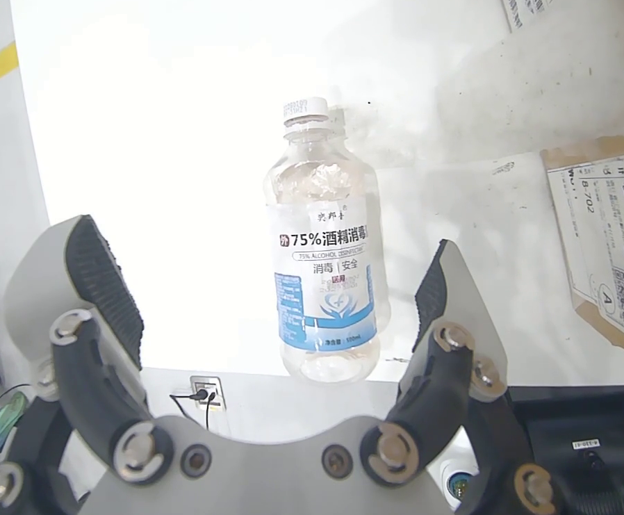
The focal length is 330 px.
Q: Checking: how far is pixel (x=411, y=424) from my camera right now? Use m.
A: About 0.074 m
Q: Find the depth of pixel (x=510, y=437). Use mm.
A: About 82 mm
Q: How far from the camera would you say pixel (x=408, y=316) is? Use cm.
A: About 25.4 cm
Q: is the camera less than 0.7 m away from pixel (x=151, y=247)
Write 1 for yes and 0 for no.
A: 1
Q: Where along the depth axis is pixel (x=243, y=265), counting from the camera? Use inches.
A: About 10.9 in
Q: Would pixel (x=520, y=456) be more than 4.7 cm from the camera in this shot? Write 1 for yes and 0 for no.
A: 1
